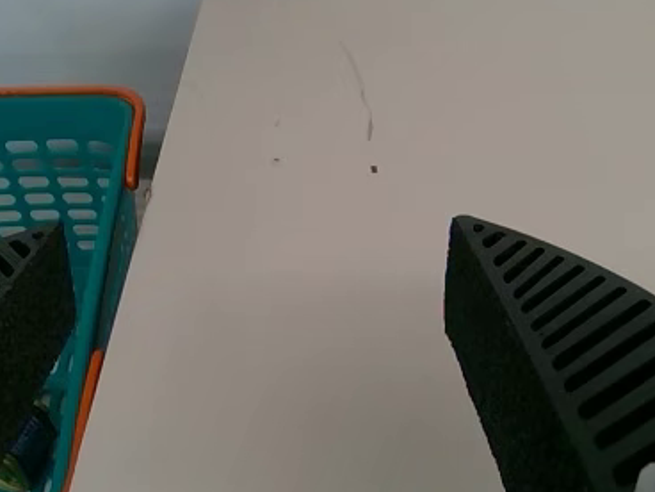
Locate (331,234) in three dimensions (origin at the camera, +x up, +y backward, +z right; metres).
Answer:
(0.006, -0.372, 0.002)

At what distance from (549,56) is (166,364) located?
0.334 metres

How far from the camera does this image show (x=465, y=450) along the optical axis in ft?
0.982

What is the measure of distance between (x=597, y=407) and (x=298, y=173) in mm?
323

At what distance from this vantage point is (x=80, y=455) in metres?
0.290

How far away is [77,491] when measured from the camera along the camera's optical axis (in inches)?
11.07

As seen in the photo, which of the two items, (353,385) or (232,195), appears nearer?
(353,385)

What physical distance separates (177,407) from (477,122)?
0.253 meters

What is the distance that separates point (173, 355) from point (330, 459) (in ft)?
0.285

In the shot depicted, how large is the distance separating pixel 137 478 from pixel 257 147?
0.670ft

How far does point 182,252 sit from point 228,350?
6.5cm

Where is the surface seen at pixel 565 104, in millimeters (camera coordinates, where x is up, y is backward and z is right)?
(91, -448, 152)

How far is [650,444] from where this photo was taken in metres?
0.080

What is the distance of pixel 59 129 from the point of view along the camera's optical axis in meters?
0.537

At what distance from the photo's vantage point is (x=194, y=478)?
0.940 ft

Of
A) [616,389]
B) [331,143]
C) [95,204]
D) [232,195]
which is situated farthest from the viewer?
[95,204]

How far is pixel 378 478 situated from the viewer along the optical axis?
290 mm

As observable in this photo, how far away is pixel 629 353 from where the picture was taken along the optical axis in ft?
0.308

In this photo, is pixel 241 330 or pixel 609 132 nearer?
pixel 241 330

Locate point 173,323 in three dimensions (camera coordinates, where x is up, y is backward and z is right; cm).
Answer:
(-3.7, -33.4, -7.4)

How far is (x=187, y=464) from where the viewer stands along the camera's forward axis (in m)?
0.290

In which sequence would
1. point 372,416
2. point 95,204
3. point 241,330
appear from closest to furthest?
point 372,416 → point 241,330 → point 95,204

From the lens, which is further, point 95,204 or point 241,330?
point 95,204
